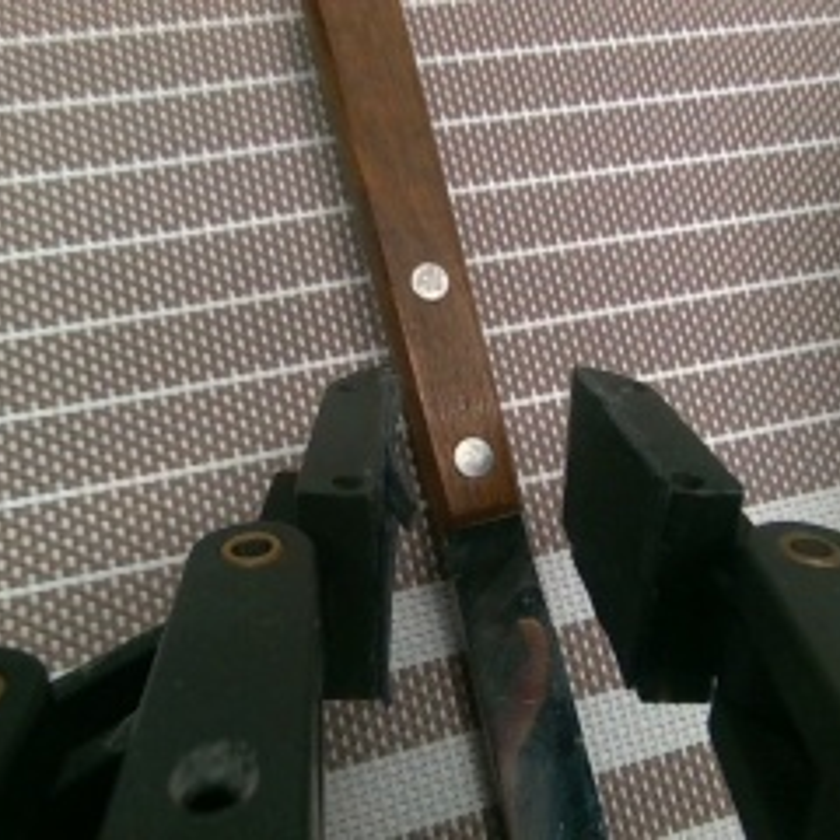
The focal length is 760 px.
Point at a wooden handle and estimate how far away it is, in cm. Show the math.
Pixel: (362, 43)
Endpoints: (371, 268), (459, 247)
Size in the image = √((459 - 371)² + (268 - 247)²) = 90 px
Actual size ≈ 1.3 cm
Distance = focal length × actual size / size in the image = 760 × 1.3 / 90 = 11.0 cm
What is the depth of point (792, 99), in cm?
14.7
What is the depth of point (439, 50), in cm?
14.1
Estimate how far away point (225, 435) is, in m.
0.120
